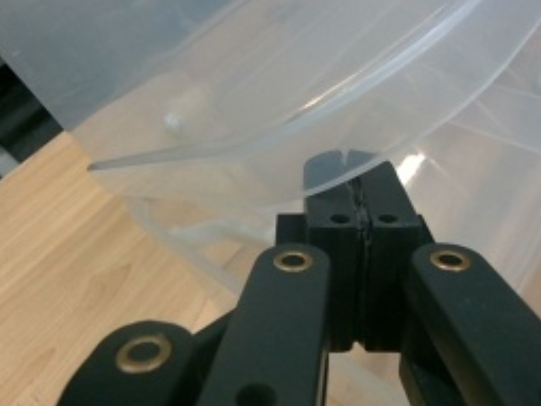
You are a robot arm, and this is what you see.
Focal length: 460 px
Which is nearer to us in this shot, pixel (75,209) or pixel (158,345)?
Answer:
pixel (158,345)
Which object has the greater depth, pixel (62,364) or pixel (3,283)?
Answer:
pixel (3,283)
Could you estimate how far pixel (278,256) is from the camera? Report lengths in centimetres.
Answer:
8.0 centimetres
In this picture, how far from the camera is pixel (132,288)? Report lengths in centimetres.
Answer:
31.0 centimetres
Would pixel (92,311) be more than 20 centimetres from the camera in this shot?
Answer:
yes
